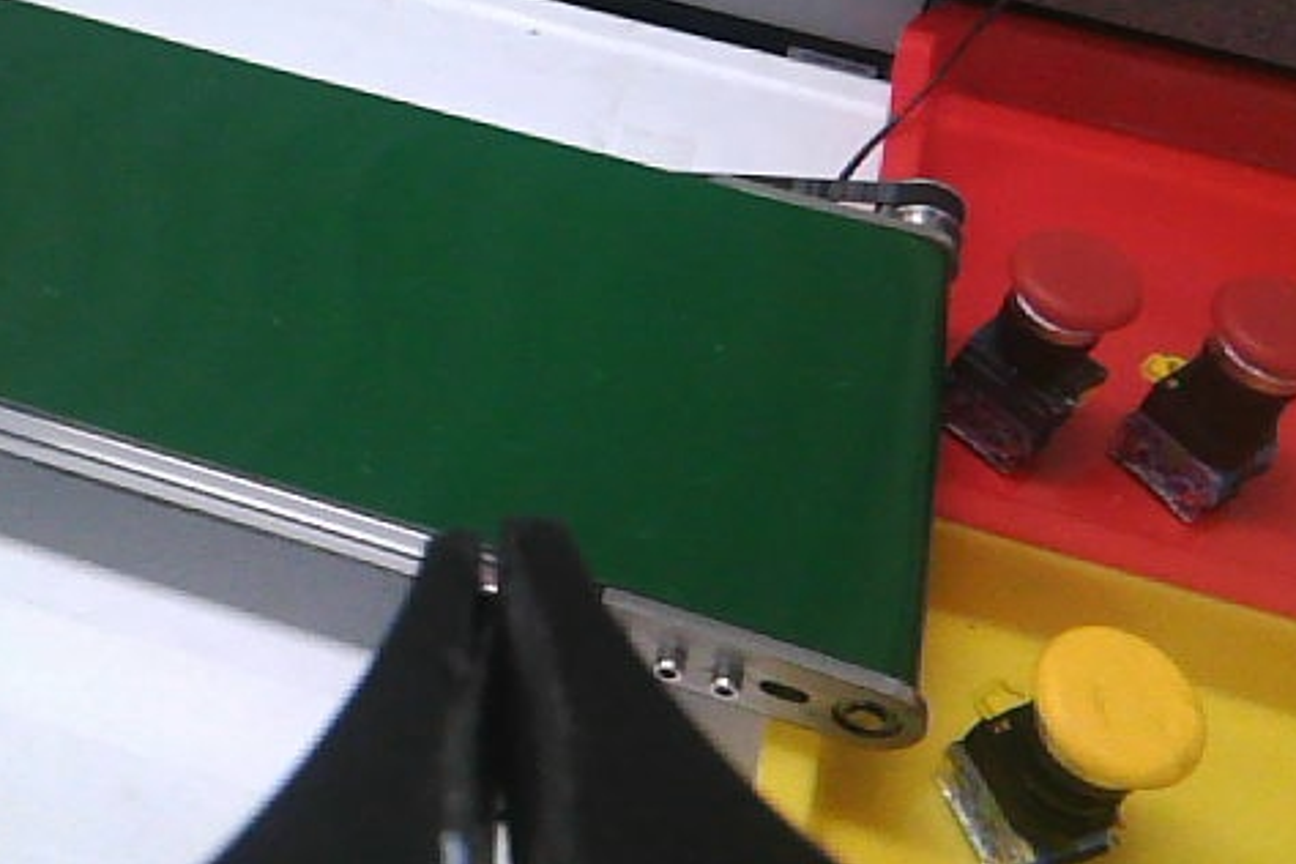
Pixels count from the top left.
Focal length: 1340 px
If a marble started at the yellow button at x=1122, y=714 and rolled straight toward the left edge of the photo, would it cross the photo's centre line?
yes
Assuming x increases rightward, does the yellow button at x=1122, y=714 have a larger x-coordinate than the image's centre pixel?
yes
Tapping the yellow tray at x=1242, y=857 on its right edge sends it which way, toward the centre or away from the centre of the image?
toward the centre
